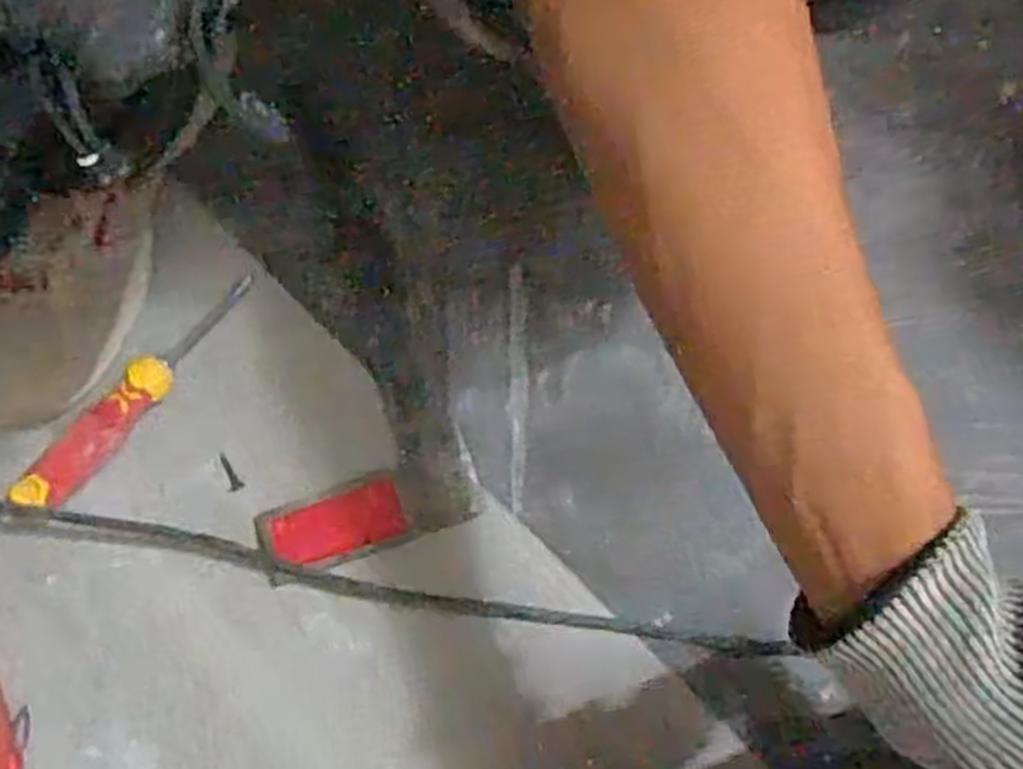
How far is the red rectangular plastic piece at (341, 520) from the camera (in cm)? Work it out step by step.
Edges: (264, 551), (402, 501)
Real size ≈ 8.4 cm
Size in pixels = √((402 - 264)² + (551 - 501)²) = 147 px
Focal length ≈ 950 px
Distance from the camera = focal length × real size / size in pixels = 950 × 8.4 / 147 = 54.3 cm
